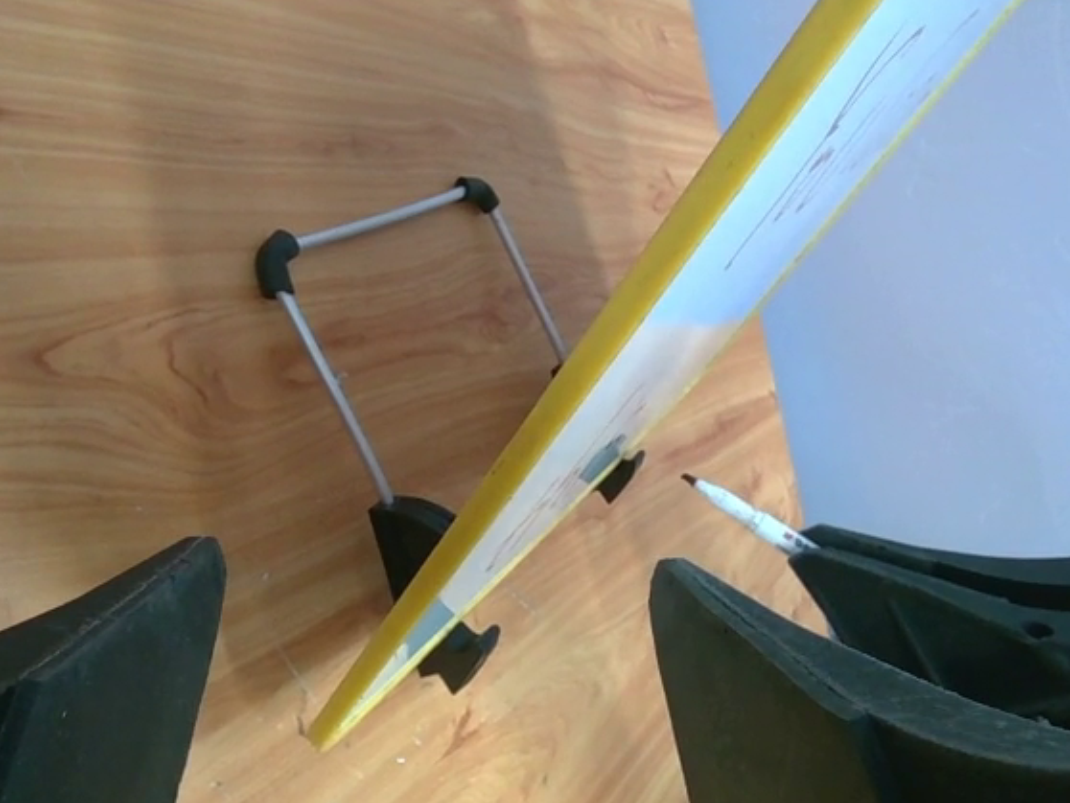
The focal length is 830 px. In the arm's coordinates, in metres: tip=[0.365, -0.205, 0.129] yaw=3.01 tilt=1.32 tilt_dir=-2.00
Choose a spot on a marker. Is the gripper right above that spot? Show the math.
Marker: at (769, 527)
Spot straight below the gripper: (107, 608)
Error right in the image: about 0.212 m
Error up in the image: about 0.048 m
Image right, in the arm's axes = (cos(yaw), sin(yaw)) = (cos(3.01), sin(3.01)) = (-0.991, 0.131)
Image up, in the arm's axes = (-sin(yaw), cos(yaw)) = (-0.131, -0.991)
Move = error right * image right + error up * image up = 0.212 * (-0.991, 0.131) + 0.048 * (-0.131, -0.991) = (-0.216, -0.020) m
Target = tip + move = (0.365, -0.205) + (-0.216, -0.020) = (0.149, -0.225) m
Distance to move = sqrt((-0.216)^2 + (-0.020)^2) = 0.217 m
Lined up (within 0.02 m)? 0.217 >= 0.02, so no
